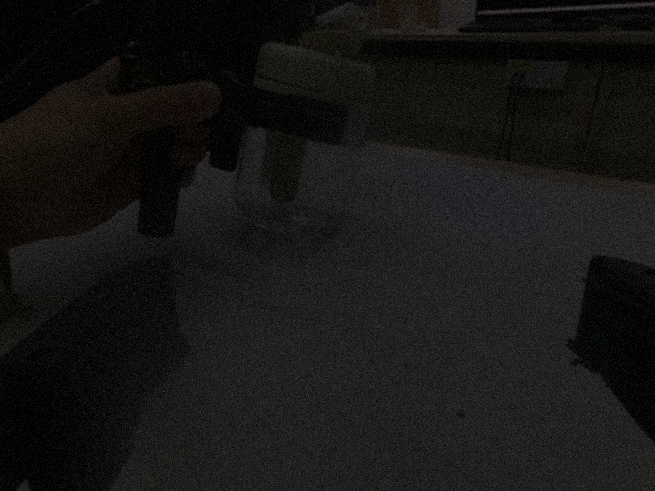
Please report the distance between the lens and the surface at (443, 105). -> approx. 1507mm
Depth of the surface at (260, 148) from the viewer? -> approx. 277mm
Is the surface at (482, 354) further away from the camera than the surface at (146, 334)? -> yes
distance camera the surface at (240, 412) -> approx. 184mm
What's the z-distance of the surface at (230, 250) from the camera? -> approx. 309mm
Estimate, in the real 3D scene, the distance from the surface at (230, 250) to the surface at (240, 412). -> approx. 144mm
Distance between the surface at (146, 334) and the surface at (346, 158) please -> approx. 230mm
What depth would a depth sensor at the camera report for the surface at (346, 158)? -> approx. 292mm
